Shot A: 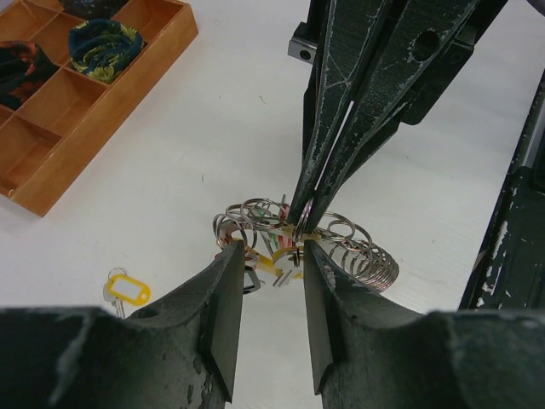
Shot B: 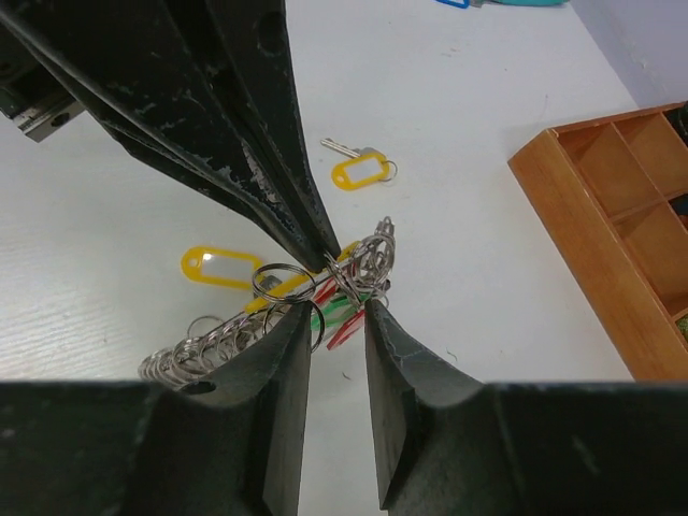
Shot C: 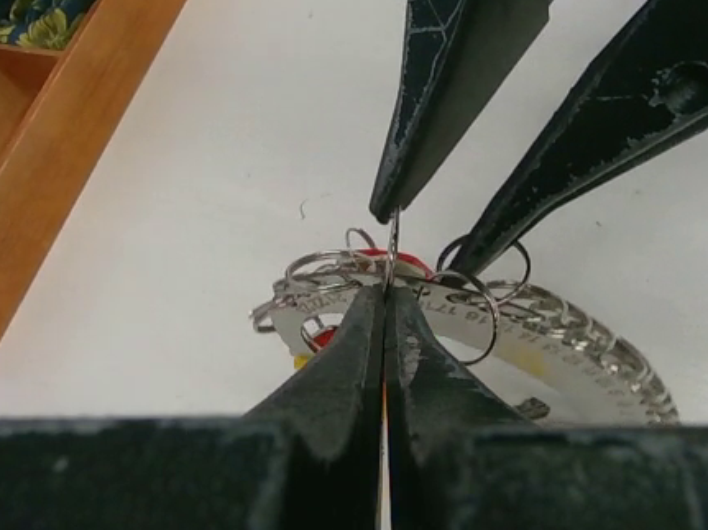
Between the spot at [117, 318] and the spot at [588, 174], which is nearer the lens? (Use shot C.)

The spot at [588, 174].

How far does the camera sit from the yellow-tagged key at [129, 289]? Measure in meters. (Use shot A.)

~0.342 metres.

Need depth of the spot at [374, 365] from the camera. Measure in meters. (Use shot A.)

~0.047 metres.

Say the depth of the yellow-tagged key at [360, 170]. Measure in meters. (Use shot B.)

~0.315 metres.

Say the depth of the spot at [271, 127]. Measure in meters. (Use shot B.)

~0.102 metres.

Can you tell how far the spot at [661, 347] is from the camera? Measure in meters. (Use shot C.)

~0.227 metres.

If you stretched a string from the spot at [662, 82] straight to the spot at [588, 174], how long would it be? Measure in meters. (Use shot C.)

~0.023 metres.

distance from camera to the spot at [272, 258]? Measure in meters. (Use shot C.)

~0.305 metres.

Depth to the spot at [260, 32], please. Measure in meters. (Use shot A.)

~0.498 metres.

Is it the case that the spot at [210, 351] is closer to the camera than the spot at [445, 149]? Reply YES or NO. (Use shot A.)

YES.

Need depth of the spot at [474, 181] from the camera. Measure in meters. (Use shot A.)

~0.372 metres.

